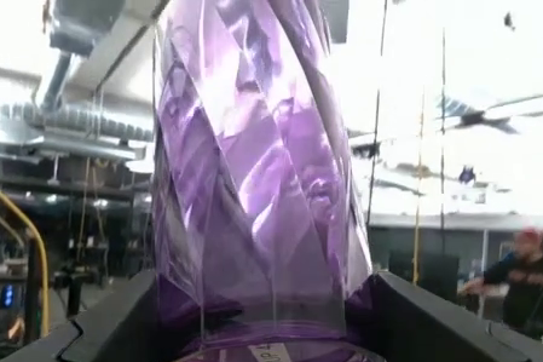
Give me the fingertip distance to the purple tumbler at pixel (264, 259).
Around 0.022 m to the purple tumbler at pixel (264, 259).

